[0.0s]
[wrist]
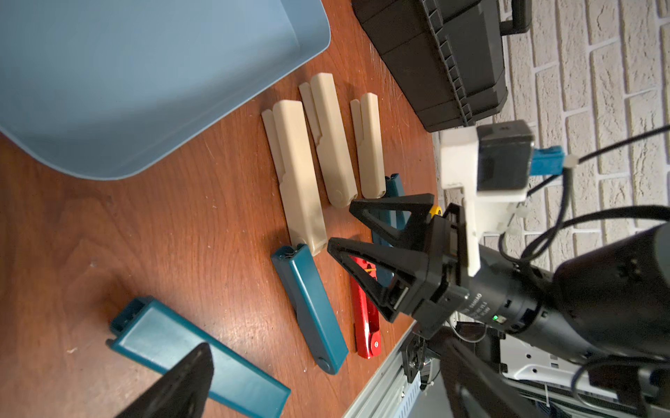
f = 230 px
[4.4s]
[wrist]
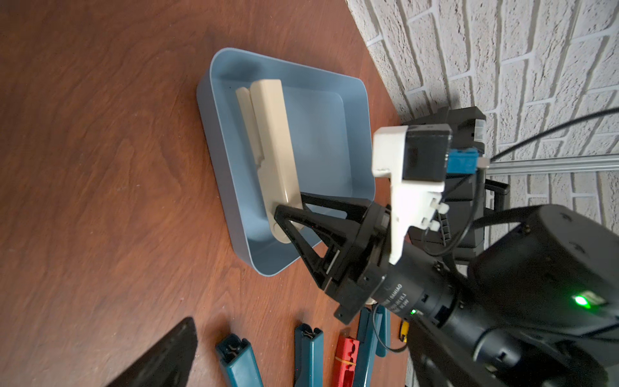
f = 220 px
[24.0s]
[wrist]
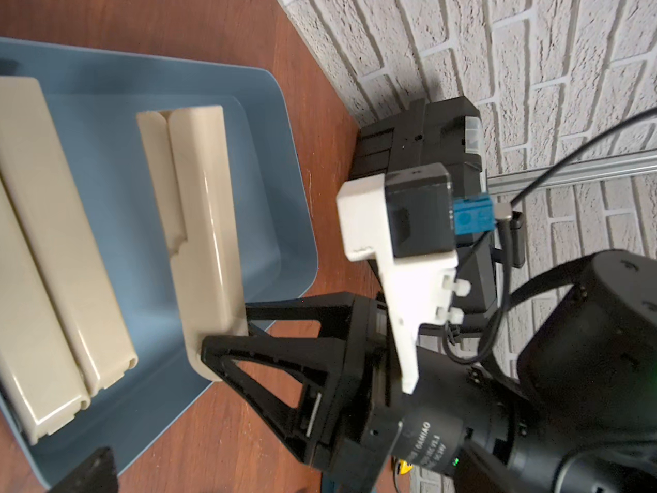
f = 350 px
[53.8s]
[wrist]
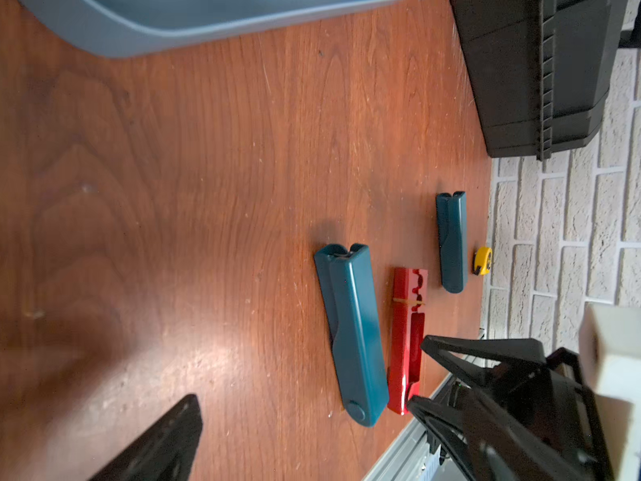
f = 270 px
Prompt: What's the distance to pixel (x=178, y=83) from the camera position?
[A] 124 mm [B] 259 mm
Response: A

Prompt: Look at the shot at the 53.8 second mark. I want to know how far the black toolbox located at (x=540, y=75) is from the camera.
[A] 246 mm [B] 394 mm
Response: B

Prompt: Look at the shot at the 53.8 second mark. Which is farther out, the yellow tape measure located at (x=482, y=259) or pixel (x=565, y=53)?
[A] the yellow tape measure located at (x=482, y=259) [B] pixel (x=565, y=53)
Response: A

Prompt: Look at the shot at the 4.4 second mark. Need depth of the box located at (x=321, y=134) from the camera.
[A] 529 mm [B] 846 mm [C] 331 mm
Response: C

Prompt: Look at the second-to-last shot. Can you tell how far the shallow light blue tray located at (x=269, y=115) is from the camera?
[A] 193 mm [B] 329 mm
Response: B

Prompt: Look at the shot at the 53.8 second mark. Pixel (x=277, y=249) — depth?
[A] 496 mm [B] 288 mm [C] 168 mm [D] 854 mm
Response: C

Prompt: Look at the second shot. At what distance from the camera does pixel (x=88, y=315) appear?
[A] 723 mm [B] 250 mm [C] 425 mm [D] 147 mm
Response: D

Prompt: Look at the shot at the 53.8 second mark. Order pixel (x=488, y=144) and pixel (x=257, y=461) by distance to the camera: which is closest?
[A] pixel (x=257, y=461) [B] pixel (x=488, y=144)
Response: A

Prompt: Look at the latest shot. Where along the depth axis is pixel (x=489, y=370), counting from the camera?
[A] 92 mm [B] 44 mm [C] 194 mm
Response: C

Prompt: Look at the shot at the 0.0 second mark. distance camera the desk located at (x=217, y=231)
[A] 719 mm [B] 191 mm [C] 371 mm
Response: B

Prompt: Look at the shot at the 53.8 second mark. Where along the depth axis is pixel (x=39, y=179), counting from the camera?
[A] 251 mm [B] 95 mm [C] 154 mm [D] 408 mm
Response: B

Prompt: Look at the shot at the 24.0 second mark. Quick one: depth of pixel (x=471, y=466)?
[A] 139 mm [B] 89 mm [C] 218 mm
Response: B

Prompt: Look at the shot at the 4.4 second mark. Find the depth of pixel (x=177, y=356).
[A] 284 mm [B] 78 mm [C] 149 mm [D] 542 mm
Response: B

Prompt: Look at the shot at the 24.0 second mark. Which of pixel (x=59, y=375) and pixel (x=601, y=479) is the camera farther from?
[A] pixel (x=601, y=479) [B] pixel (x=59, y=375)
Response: A

